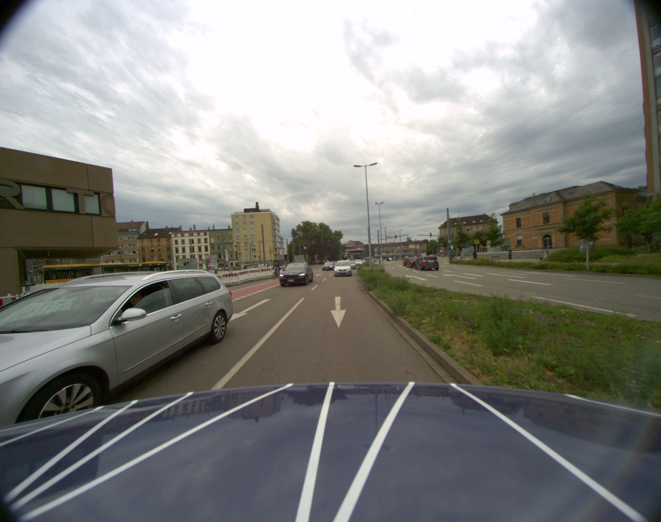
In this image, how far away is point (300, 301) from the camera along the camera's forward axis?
34.0 ft

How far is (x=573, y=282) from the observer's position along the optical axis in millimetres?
12729

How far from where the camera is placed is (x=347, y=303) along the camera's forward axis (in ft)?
32.8

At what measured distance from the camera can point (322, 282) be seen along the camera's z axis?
62.0 ft

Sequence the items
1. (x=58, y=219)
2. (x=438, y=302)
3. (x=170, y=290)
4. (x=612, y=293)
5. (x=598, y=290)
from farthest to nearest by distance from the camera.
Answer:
1. (x=58, y=219)
2. (x=598, y=290)
3. (x=612, y=293)
4. (x=438, y=302)
5. (x=170, y=290)

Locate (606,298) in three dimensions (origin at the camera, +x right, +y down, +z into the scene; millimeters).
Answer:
(9815, 1328, 8293)

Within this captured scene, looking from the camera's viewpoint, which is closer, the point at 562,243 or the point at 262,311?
the point at 262,311

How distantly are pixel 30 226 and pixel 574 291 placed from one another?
2528cm

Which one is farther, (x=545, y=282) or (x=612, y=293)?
(x=545, y=282)

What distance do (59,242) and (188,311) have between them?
1441 cm

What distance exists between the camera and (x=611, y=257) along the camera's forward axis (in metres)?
22.1

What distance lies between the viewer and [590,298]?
8.40 metres

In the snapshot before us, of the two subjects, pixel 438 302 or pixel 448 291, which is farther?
pixel 448 291

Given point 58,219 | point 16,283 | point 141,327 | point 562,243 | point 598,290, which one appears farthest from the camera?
point 562,243

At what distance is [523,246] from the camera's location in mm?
56214

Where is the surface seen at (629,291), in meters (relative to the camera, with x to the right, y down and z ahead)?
(11.98, 1.24, 9.33)

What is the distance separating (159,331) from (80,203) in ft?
50.5

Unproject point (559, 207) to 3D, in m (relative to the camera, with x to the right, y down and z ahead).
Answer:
(47.40, -11.04, 48.67)

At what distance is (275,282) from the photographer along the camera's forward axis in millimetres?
20753

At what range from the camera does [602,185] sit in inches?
1742

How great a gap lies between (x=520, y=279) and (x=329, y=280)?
44.6ft

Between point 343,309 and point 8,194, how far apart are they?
742 inches

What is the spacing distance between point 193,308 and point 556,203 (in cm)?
6800
